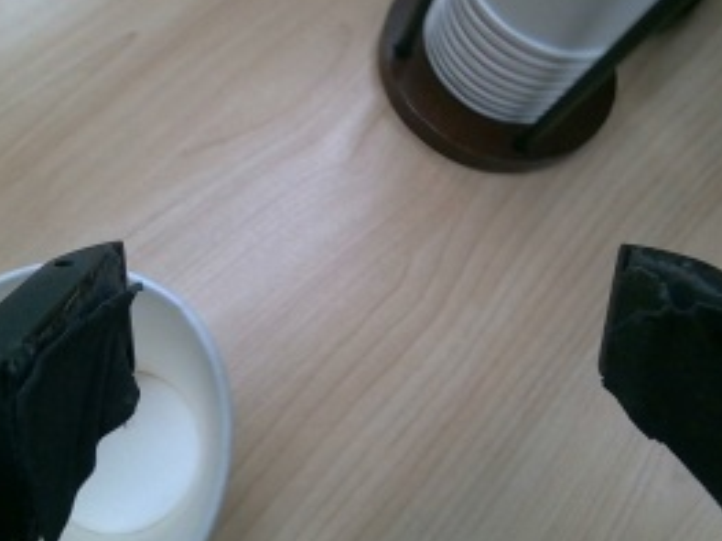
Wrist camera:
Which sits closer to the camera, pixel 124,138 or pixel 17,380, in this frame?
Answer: pixel 17,380
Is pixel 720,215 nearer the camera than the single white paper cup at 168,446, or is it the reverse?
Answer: single white paper cup at 168,446
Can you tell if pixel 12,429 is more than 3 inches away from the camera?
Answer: Nope
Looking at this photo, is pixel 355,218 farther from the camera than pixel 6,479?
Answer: Yep
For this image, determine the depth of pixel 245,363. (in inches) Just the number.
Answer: 8.5
